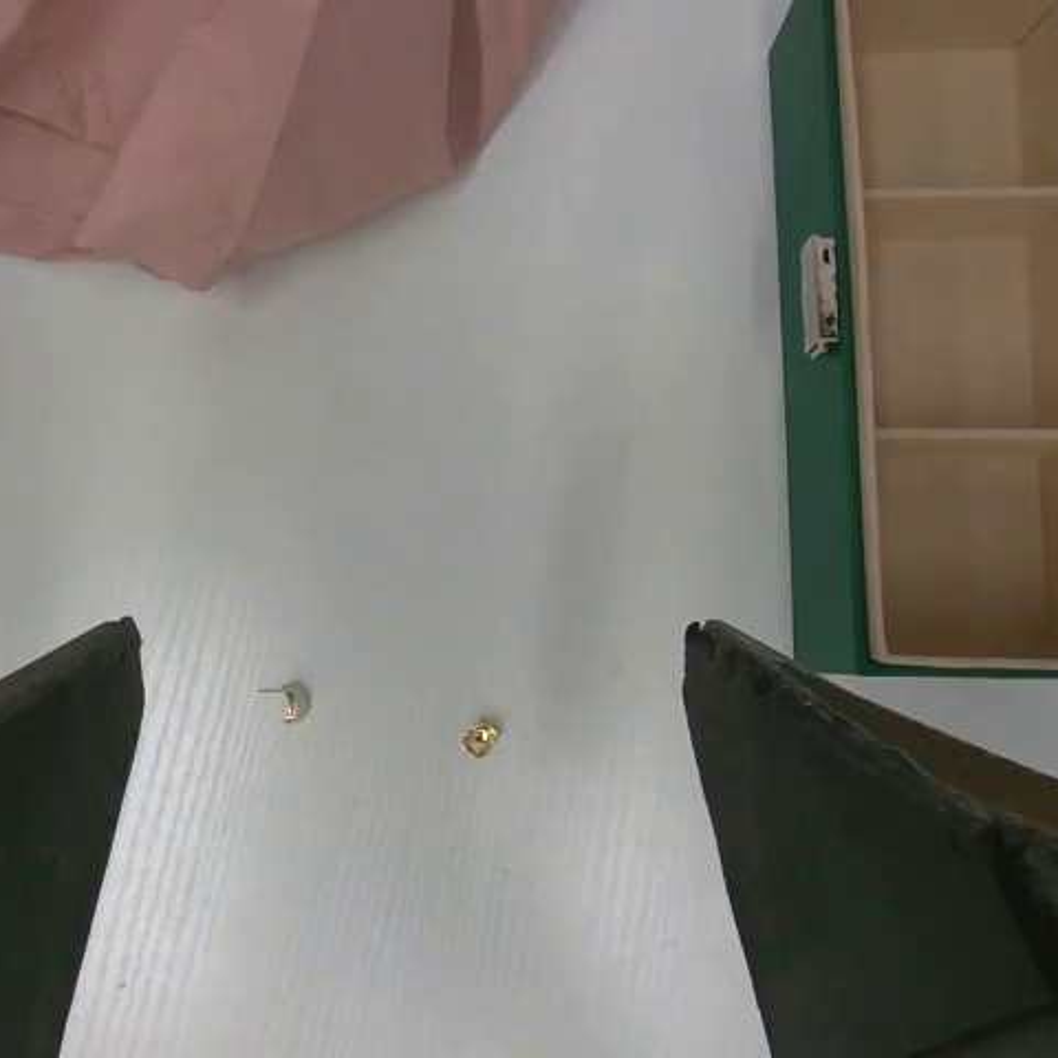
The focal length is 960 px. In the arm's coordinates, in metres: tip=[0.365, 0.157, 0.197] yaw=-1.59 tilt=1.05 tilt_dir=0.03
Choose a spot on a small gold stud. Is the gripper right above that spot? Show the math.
Small gold stud: pixel (483, 732)
Where the gripper would land: (453, 665)
Error right in the picture ≈ 0.010 m
Error up in the picture ≈ -0.023 m
Picture right, in the arm's axes = (cos(yaw), sin(yaw)) = (cos(-1.59), sin(-1.59)) = (-0.019, -1.000)
Picture up, in the arm's axes = (-sin(yaw), cos(yaw)) = (1.000, -0.019)
Move = error right · picture right + error up · picture up = 0.010 · (-0.019, -1.000) + (-0.023) · (1.000, -0.019) = (-0.023, -0.010) m
Goal = tip + move = (0.365, 0.157) + (-0.023, -0.010) = (0.342, 0.147) m
Distance to move = √((-0.023)² + (-0.010)²) = 0.025 m
Lined up (within 0.02 m)? 0.025 ≥ 0.02, so no
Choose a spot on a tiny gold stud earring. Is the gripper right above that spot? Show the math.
Tiny gold stud earring: pixel (289, 688)
Where the gripper would land: (453, 665)
Error right in the picture ≈ -0.057 m
Error up in the picture ≈ -0.008 m
Picture right, in the arm's axes = (cos(yaw), sin(yaw)) = (cos(-1.59), sin(-1.59)) = (-0.019, -1.000)
Picture up, in the arm's axes = (-sin(yaw), cos(yaw)) = (1.000, -0.019)
Move = error right · picture right + error up · picture up = -0.057 · (-0.019, -1.000) + (-0.008) · (1.000, -0.019) = (-0.007, 0.057) m
Goal = tip + move = (0.365, 0.157) + (-0.007, 0.057) = (0.358, 0.214) m
Distance to move = √((-0.007)² + 0.057²) = 0.057 m
Lined up (within 0.02 m)? 0.057 ≥ 0.02, so no
